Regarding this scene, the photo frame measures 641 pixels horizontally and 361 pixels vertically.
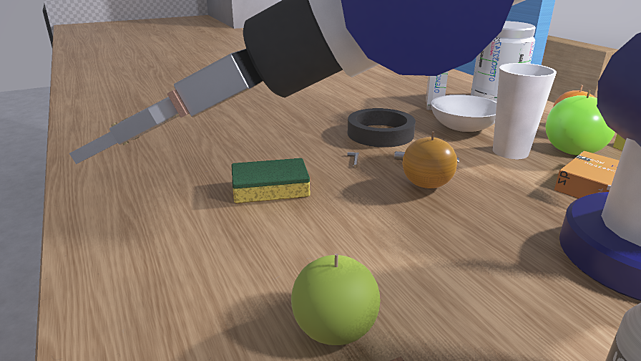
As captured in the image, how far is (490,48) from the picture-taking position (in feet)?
2.365

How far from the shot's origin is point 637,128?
1.194ft

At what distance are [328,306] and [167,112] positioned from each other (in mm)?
176

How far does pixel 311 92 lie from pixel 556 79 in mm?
2020

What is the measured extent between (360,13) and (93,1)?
160.9 cm

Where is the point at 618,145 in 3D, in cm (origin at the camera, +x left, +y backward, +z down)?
(-41.8, -65.6, -5.0)

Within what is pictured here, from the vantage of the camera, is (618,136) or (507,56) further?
(507,56)

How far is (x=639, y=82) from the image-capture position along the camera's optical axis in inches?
14.29

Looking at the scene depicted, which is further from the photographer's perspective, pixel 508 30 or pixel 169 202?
pixel 508 30

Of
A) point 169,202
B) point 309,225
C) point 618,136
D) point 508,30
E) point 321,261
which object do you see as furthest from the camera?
point 508,30

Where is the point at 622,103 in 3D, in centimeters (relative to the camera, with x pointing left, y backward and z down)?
(-24.6, -38.2, -6.3)

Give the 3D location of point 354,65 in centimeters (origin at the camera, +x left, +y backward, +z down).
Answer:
(-2.4, -33.6, -8.3)

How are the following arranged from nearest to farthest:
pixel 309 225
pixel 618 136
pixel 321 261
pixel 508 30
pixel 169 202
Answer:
pixel 321 261
pixel 309 225
pixel 169 202
pixel 618 136
pixel 508 30

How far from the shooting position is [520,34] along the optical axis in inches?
27.52

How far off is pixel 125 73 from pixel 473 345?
933mm

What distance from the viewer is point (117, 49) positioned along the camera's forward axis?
1230 mm

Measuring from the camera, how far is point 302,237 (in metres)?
0.464

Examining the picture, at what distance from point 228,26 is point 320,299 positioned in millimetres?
1412

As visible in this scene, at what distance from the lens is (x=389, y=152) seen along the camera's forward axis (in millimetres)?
648

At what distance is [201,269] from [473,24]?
0.297 meters

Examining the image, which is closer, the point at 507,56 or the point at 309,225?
the point at 309,225

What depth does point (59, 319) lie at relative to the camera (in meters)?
0.364

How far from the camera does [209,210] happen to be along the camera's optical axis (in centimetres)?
51.0
